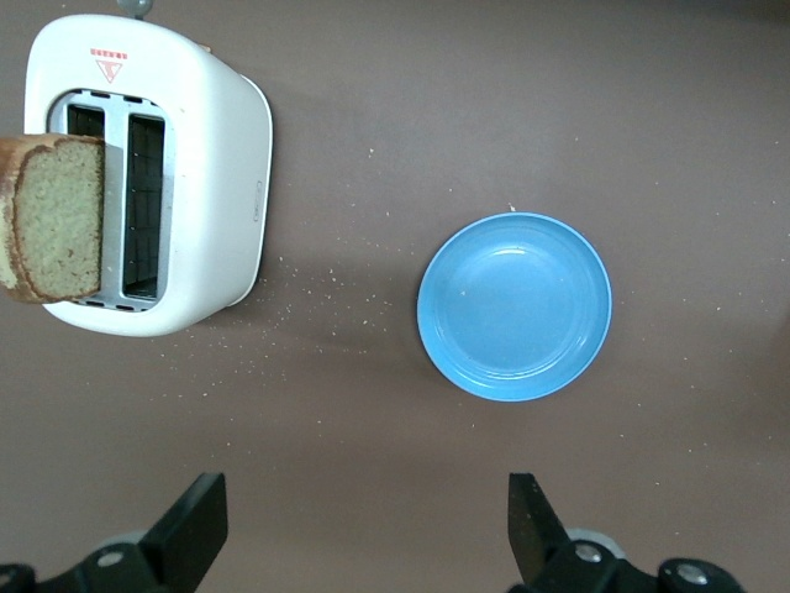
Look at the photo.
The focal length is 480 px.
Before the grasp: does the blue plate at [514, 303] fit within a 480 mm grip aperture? Yes
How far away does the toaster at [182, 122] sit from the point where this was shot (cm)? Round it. 32 cm
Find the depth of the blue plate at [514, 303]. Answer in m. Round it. 0.51 m
